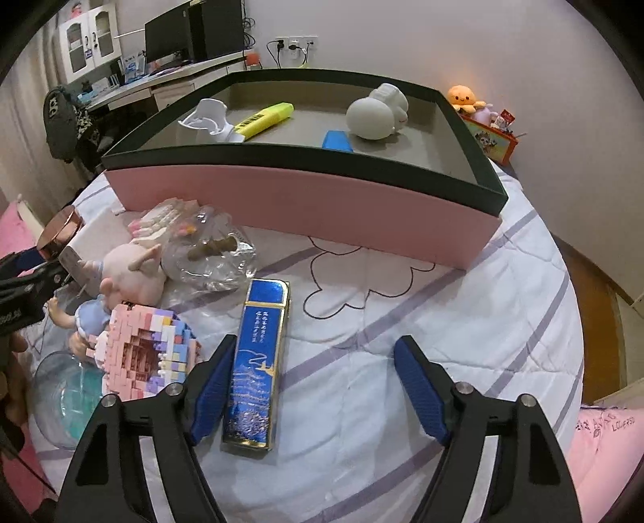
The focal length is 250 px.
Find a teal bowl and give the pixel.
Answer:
[65, 398]

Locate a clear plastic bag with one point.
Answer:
(209, 258)

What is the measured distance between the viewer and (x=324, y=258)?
0.142 m

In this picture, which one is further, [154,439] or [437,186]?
[437,186]

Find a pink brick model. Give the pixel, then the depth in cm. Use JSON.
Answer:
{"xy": [141, 350], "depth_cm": 8.7}

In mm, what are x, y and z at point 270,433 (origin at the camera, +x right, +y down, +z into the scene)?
(-19, 63, 85)

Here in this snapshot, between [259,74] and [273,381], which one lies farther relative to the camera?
[259,74]

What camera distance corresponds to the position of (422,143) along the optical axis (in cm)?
22.4

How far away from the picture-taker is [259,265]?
0.139 m

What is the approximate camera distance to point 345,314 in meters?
0.123

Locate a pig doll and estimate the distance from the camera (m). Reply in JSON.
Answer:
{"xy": [133, 270], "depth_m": 0.098}

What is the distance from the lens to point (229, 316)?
121mm

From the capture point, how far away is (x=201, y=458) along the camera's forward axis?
0.080 m

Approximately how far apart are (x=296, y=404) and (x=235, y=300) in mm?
62

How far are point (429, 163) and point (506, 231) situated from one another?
0.316 feet

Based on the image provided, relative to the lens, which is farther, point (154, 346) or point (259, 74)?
point (259, 74)

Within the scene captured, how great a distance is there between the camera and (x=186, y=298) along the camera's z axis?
126 mm

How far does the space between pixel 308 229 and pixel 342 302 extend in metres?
0.049

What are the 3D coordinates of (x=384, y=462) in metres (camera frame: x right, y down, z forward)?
(0.029, 0.080, 0.082)

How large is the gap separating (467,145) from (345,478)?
21.7cm

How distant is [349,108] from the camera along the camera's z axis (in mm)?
196
